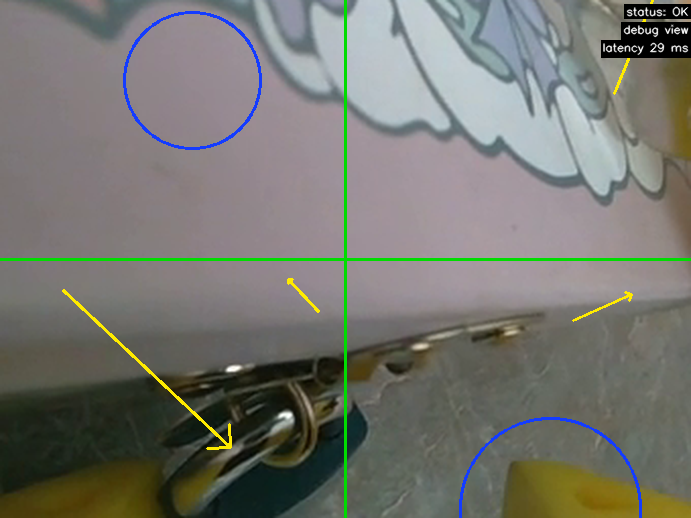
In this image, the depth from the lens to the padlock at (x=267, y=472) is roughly 89 mm.
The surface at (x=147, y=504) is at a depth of 87 mm.
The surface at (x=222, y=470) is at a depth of 83 mm.
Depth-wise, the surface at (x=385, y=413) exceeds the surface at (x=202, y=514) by 80 mm.
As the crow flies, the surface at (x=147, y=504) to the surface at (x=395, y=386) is 90 mm.
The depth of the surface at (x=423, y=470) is 172 mm.
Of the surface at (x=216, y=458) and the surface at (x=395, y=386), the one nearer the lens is the surface at (x=216, y=458).
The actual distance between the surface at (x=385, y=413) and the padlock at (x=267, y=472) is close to 79 mm.
